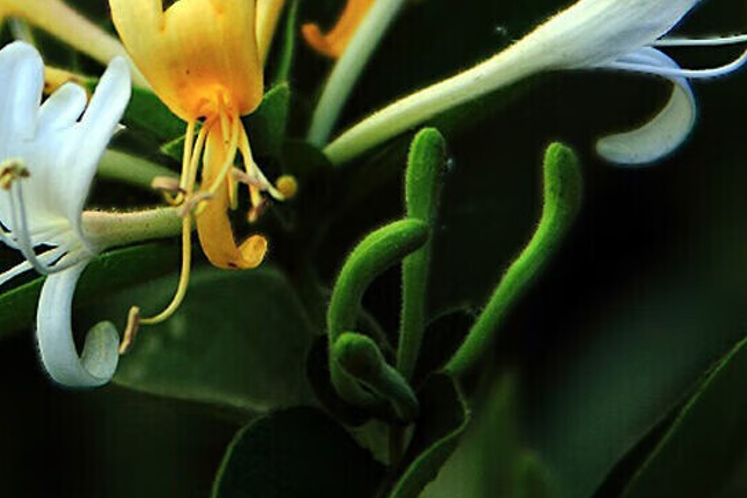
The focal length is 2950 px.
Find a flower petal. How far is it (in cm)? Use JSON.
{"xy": [63, 340], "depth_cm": 25.0}
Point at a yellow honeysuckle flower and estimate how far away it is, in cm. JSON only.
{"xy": [202, 80], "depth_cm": 25.2}
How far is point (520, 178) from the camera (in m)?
0.309
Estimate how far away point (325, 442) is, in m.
0.254
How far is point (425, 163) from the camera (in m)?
0.247
